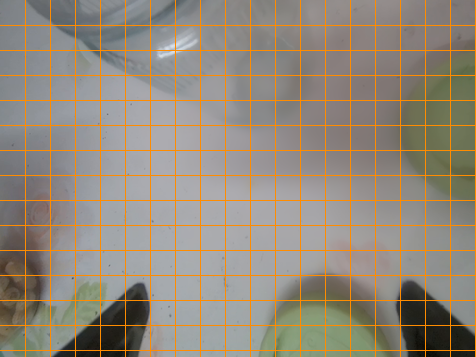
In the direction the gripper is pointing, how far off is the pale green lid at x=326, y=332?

1.2 inches

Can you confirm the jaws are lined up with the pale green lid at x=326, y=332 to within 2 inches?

no

